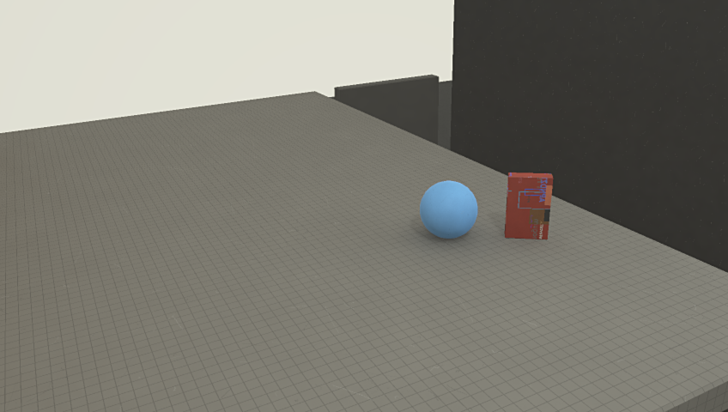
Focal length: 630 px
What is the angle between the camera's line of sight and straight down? 68°.
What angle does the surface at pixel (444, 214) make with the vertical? 13°.
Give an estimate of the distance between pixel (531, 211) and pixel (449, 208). 8.3 cm.
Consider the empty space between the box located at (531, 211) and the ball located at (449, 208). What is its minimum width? 2.8 cm.
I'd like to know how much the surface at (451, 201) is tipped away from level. 51°.
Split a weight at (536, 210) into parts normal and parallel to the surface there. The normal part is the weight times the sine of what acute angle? 0°.
